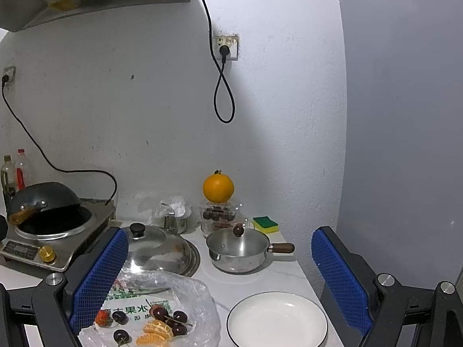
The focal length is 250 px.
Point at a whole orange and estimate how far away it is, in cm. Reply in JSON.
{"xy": [218, 188], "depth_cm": 71.6}
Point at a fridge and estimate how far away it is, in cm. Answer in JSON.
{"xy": [423, 137], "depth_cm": 34.6}
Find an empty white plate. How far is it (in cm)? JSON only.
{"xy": [277, 328], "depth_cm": 37.0}
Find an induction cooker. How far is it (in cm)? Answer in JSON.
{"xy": [47, 221], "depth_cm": 58.4}
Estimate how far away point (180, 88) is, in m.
0.826
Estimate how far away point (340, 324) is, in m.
0.573
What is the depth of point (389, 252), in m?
0.427
